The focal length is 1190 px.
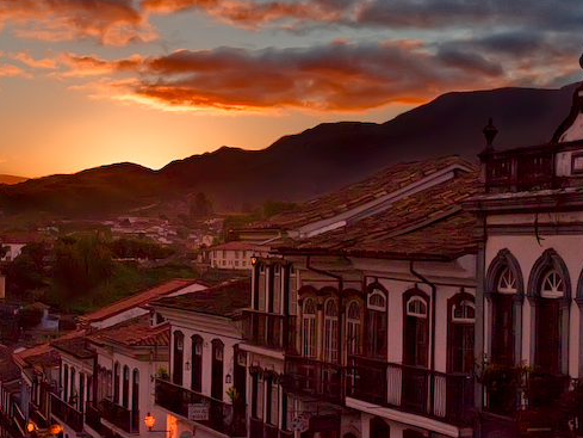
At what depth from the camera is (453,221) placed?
2523 centimetres

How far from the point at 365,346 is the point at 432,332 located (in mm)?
2848

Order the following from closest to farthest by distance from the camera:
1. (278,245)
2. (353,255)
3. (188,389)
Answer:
(353,255) < (278,245) < (188,389)

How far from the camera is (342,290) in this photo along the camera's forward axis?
27.6 meters

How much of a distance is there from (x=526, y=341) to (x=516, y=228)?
2.00 metres

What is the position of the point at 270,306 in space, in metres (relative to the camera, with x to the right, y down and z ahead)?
(-0.58, 2.34, 31.97)

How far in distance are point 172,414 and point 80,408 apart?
13.7 meters

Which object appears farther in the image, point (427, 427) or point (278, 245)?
point (278, 245)

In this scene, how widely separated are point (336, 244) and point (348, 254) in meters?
1.10

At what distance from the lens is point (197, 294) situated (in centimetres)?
3973

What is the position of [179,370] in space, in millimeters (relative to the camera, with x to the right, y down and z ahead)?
(-3662, 4950, 38727)

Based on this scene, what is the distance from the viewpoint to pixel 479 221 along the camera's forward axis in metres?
22.1

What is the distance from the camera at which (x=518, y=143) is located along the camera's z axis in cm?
2444

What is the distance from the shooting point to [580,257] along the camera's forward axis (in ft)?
64.0

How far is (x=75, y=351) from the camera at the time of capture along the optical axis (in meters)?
51.0

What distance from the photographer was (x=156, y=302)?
3962 centimetres

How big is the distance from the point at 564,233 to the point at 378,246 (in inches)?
230

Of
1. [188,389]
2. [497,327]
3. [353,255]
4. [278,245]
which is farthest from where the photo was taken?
[188,389]

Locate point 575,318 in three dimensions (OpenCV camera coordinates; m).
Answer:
(4.62, 1.61, 19.58)

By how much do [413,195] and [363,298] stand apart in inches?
229

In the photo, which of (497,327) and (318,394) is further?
(318,394)

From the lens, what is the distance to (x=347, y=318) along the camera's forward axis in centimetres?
2759
